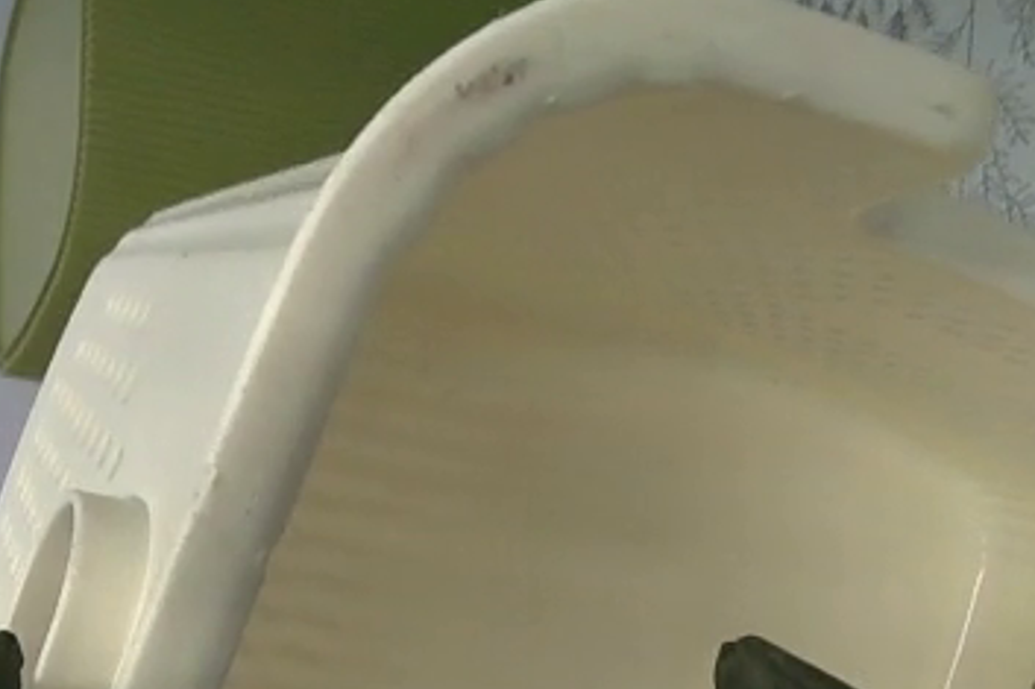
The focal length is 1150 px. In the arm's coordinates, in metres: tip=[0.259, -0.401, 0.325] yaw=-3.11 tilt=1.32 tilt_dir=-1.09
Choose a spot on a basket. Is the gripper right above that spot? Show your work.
Basket: pixel (241, 573)
Spot straight below the gripper: right of the image
Offset right in the image ≈ 0.035 m (measured parallel to the ground, though from here the point appears left of the landing spot)
Offset up in the image ≈ 0.005 m
Image right, in the arm's axes = (cos(yaw), sin(yaw)) = (cos(-3.11), sin(-3.11)) = (-1.000, -0.032)
Image up, in the arm's axes = (-sin(yaw), cos(yaw)) = (0.032, -1.000)
Move = offset right × image right + offset up × image up = 0.035 × (-1.000, -0.032) + 0.005 × (0.032, -1.000) = (-0.035, -0.006) m
Target = tip + move = (0.259, -0.401) + (-0.035, -0.006) = (0.224, -0.407) m
Distance to move = √((-0.035)² + (-0.006)²) = 0.036 m
Lined up (within 0.02 m)? 0.036 ≥ 0.02, so no
